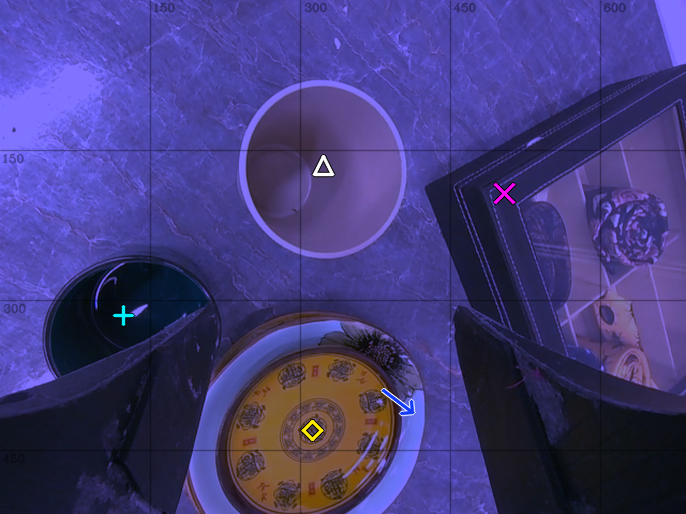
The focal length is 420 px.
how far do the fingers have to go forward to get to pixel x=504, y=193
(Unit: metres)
0.156
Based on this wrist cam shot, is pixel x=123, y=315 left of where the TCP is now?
Yes.
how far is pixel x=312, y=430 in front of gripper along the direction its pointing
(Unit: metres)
0.033
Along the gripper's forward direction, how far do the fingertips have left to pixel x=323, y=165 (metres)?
0.173
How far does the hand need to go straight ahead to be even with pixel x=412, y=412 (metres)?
0.052
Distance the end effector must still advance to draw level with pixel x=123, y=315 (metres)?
0.079
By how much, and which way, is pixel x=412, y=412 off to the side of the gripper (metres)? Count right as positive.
0.065
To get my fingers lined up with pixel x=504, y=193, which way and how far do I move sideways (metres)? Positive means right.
0.124
